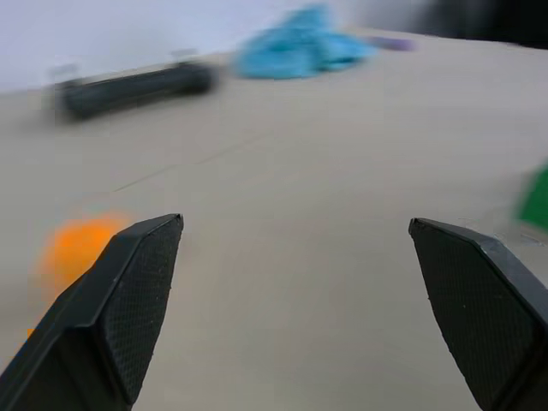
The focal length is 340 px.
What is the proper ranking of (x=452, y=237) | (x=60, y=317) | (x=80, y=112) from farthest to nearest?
(x=80, y=112)
(x=452, y=237)
(x=60, y=317)

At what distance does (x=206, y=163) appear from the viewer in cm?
33.0

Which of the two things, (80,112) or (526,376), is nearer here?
(526,376)

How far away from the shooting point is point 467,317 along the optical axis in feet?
0.240

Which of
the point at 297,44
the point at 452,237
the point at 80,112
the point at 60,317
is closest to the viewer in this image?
the point at 60,317

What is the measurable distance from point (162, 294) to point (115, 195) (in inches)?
9.13

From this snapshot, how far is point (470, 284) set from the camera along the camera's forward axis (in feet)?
0.238

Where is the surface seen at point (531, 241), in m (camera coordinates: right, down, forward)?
(0.164, 0.022, 0.213)

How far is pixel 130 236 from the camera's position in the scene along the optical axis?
0.075 meters

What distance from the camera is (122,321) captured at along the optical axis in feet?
0.205

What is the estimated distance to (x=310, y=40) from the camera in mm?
561

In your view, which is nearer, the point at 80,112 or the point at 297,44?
the point at 80,112

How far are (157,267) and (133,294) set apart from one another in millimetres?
13

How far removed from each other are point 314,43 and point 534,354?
23.31 inches

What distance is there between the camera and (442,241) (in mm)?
85

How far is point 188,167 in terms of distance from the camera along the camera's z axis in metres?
0.324

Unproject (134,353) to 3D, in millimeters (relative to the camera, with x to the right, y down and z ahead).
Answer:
(-28, 29, 66)

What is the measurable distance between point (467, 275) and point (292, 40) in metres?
0.560

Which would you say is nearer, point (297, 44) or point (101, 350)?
point (101, 350)

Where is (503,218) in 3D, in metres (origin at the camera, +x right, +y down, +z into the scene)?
(0.160, 0.008, 0.233)

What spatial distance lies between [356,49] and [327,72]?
6.6 centimetres

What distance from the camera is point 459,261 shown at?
0.077m
